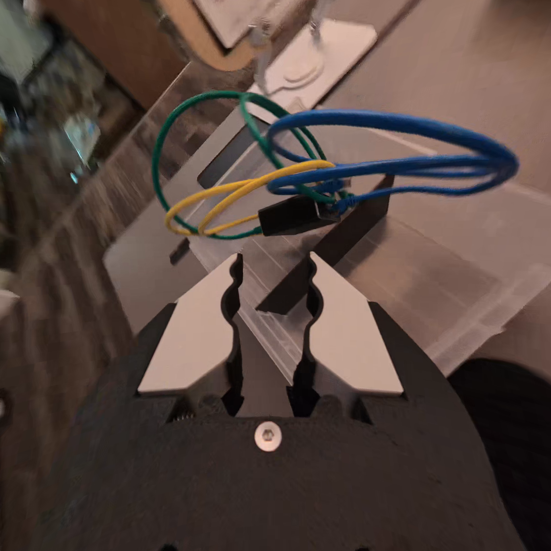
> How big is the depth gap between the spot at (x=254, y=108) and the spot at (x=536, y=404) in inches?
10.4
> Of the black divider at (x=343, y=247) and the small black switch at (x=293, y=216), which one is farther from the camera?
black divider
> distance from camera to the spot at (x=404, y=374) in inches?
2.6
